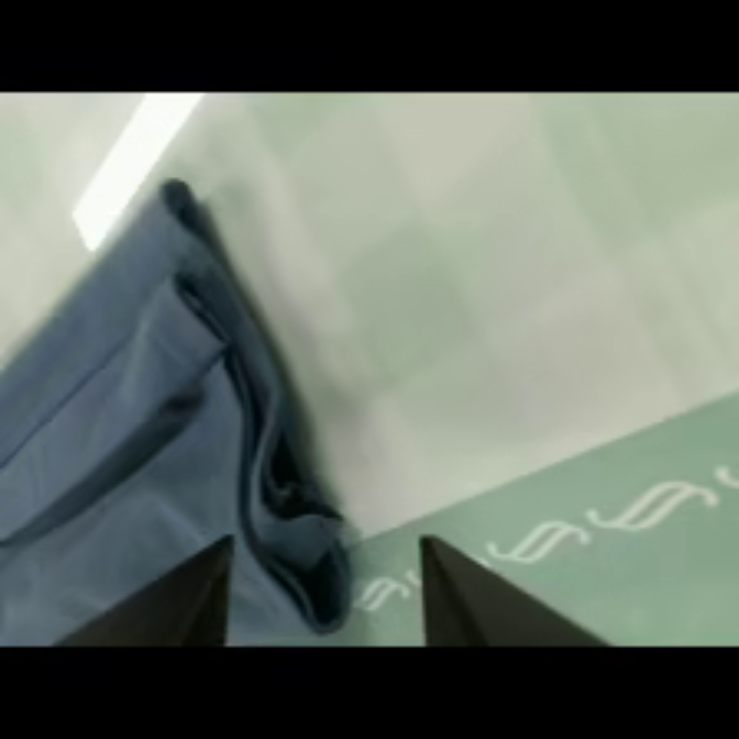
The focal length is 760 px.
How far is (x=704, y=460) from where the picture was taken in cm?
19.7

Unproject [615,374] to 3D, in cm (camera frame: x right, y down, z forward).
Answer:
(8.0, -1.0, 20.6)

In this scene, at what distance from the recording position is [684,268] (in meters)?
0.189

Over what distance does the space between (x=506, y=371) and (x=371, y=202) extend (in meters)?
0.070

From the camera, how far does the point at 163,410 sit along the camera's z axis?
0.330 meters

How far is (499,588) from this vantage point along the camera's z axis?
158 mm

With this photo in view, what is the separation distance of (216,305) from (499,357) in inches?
4.77

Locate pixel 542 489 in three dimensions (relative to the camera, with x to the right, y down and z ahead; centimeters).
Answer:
(6.8, 2.4, 23.1)

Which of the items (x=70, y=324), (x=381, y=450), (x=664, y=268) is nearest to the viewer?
(x=664, y=268)

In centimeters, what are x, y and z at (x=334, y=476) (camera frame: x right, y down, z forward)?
(0.5, 2.5, 28.6)

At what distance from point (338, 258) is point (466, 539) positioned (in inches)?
4.12

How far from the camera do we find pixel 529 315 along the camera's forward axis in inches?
8.59

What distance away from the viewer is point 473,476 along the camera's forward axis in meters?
0.244

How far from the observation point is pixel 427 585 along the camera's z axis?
0.188 meters

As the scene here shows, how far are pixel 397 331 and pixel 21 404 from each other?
0.828 ft

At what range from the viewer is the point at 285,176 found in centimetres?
26.4

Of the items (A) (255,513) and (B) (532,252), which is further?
(A) (255,513)

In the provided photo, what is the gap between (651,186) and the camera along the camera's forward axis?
0.189 meters

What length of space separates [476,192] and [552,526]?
10.3cm

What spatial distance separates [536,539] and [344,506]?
0.253 feet

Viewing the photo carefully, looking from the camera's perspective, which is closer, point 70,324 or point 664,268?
point 664,268

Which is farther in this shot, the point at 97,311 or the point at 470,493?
the point at 97,311

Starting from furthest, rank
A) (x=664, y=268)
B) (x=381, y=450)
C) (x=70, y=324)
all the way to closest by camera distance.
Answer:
(x=70, y=324), (x=381, y=450), (x=664, y=268)
